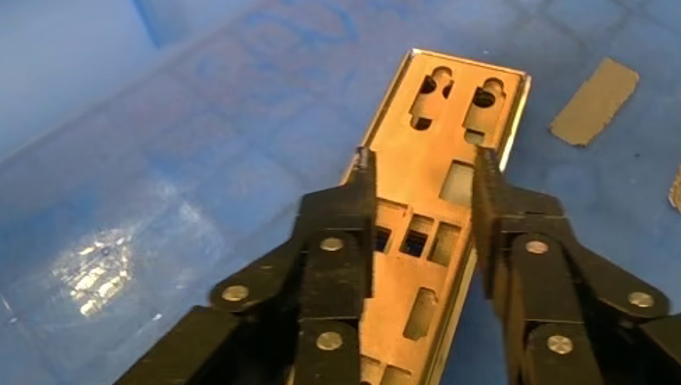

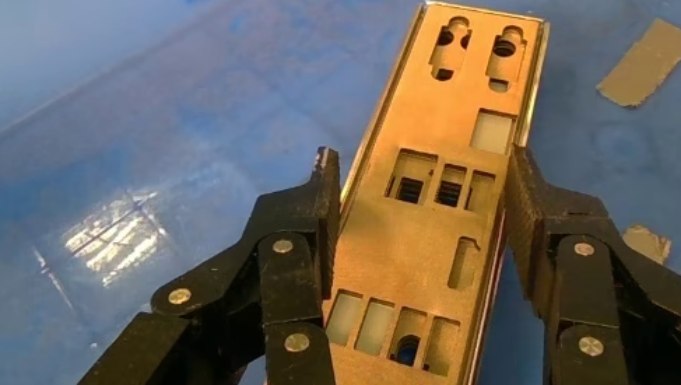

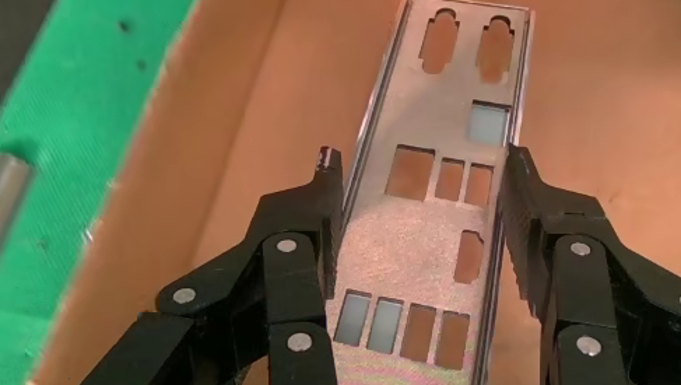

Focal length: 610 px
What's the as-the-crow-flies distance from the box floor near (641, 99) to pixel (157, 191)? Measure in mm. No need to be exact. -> 194
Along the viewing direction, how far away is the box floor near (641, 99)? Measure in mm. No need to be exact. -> 244
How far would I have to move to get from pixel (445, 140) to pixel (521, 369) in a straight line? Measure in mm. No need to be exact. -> 89
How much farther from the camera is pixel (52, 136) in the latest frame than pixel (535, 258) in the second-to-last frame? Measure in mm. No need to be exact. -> 139
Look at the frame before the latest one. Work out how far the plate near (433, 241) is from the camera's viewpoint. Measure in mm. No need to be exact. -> 162
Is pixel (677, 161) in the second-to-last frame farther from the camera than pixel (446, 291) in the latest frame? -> yep
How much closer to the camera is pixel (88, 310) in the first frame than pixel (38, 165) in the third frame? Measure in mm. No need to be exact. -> 53
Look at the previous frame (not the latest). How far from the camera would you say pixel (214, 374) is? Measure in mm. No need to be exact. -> 115
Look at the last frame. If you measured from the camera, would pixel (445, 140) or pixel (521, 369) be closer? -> pixel (445, 140)
